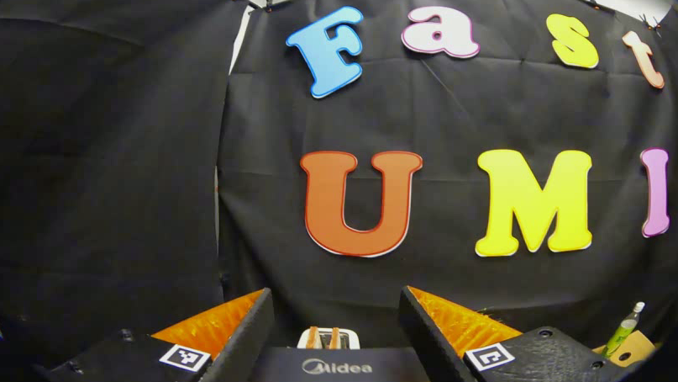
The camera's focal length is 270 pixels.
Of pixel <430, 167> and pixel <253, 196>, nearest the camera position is pixel <430, 167>.
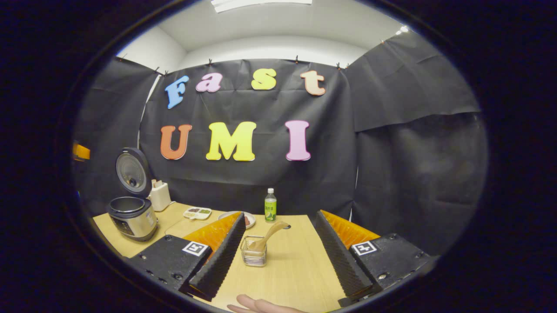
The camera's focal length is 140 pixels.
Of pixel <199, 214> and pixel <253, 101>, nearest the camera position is pixel <199, 214>.
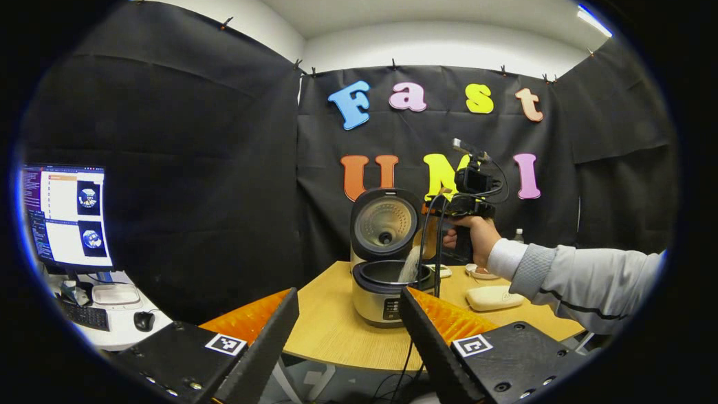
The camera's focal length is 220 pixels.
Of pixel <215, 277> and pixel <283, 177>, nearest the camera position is pixel <215, 277>.
